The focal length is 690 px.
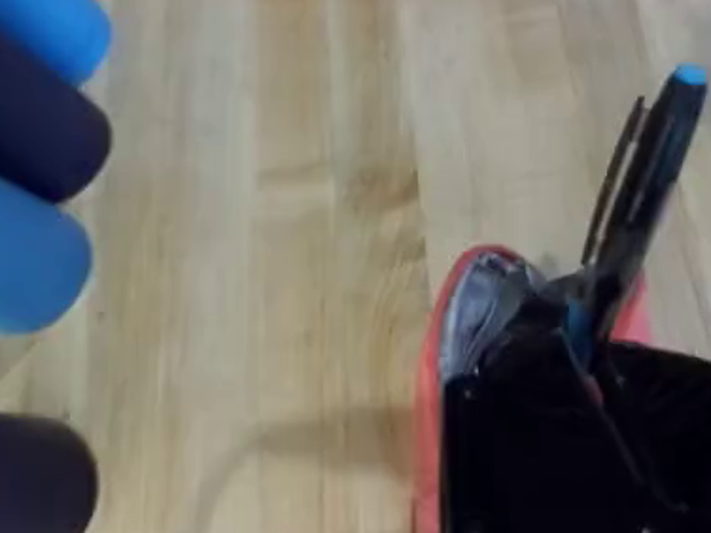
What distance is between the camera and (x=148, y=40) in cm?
44.9

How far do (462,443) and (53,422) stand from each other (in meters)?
0.278

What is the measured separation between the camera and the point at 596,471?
0.127m

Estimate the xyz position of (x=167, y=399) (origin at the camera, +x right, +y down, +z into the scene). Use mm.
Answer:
(-95, 68, 360)

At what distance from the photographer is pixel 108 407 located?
365 mm

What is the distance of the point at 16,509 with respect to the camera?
0.304m

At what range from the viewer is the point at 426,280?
35.6 cm

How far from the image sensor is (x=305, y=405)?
0.345 m

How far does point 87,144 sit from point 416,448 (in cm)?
25.0

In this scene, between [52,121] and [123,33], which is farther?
[123,33]

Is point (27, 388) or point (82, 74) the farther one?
point (82, 74)

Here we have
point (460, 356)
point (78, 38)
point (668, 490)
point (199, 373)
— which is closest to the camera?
point (668, 490)

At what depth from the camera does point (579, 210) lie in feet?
1.161

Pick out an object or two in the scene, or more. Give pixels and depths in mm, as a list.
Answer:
- blue-capped black pen (643, 165): 166 mm

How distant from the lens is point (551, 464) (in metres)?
0.131

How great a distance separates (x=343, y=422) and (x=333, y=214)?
0.113 metres

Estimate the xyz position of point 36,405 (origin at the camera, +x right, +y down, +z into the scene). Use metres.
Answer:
(-0.164, 0.072, 0.373)

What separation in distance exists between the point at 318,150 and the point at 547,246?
5.51 inches
